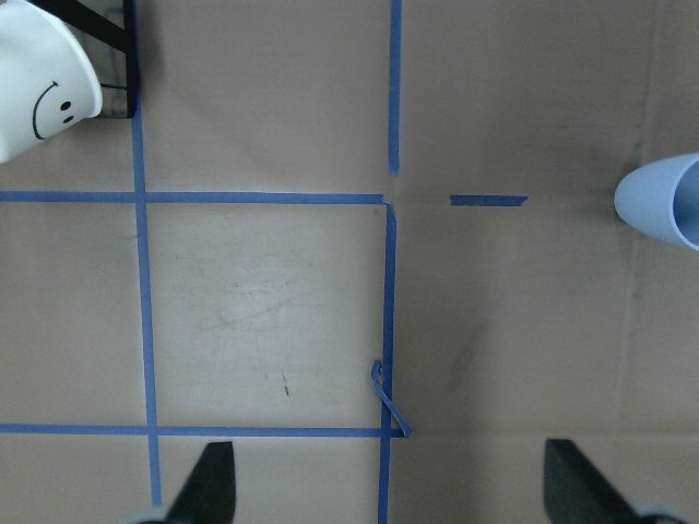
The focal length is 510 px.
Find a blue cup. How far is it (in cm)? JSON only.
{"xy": [656, 197], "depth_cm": 39.7}
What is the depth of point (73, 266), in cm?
49.1
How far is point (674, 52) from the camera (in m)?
0.462
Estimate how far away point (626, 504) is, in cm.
11.2
